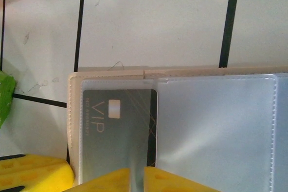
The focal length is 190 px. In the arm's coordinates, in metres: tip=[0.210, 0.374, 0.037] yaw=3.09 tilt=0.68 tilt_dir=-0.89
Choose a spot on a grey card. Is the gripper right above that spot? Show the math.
Grey card: pixel (118, 134)
Where the gripper would land: (151, 168)
Gap right in the image ≈ -0.022 m
Gap up in the image ≈ 0.019 m
Image right, in the arm's axes = (cos(yaw), sin(yaw)) = (cos(3.09), sin(3.09)) = (-0.999, 0.052)
Image up, in the arm's axes = (-sin(yaw), cos(yaw)) = (-0.052, -0.999)
Move = gap right · image right + gap up · image up = -0.022 · (-0.999, 0.052) + 0.019 · (-0.052, -0.999) = (0.021, -0.020) m
New position = tip + move = (0.210, 0.374) + (0.021, -0.020) = (0.231, 0.354) m
Length of the move = √(0.021² + (-0.020)²) = 0.029 m
Lined up (within 0.02 m)? 0.029 ≥ 0.02, so no
